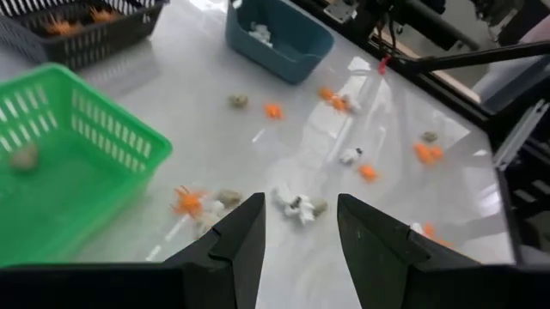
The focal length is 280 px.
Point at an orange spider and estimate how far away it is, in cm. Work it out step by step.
Position in the image: (190, 206)
Endpoints: (178, 199), (201, 205)
Span in the image = √((201 − 178)² + (205 − 199)²) = 24 px
Actual span ≈ 2.1 cm
Depth = focal length × actual span ÷ span in the image = 280 × 2.1 ÷ 24 = 24.5 cm
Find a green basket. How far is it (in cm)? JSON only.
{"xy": [104, 151], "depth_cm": 23.3}
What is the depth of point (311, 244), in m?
0.269
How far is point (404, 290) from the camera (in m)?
0.061
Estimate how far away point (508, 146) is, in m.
0.527
